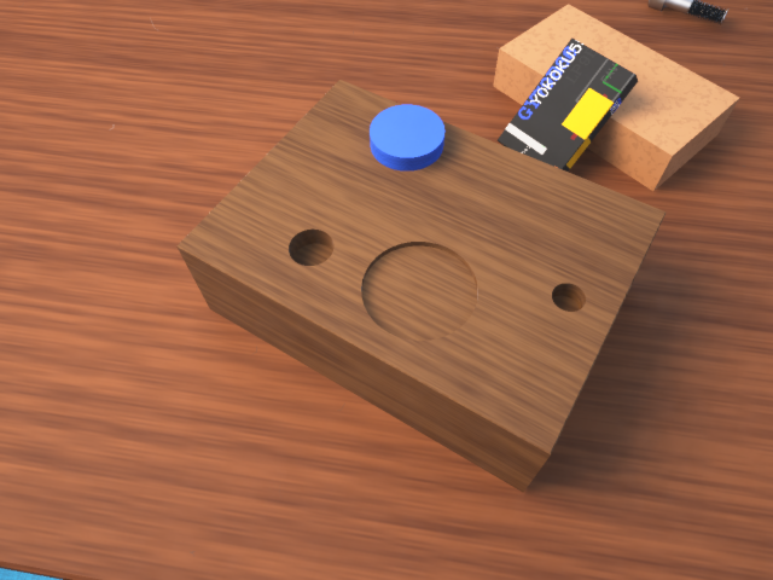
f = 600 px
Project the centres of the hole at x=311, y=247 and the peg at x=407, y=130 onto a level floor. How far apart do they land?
8.2 cm
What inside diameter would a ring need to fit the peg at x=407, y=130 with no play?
3.9 cm
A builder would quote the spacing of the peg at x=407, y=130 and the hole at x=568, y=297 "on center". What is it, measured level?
11.9 cm
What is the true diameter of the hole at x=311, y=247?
2.2 cm
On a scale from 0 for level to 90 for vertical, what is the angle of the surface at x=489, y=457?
90 degrees
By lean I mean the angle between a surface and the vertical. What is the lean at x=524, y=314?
90 degrees
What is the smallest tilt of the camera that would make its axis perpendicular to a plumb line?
58 degrees
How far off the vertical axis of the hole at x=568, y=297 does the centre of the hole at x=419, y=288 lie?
6.7 cm
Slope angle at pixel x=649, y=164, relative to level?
90 degrees
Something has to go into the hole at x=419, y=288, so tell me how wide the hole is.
5.3 cm
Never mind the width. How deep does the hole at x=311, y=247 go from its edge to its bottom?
1.2 cm
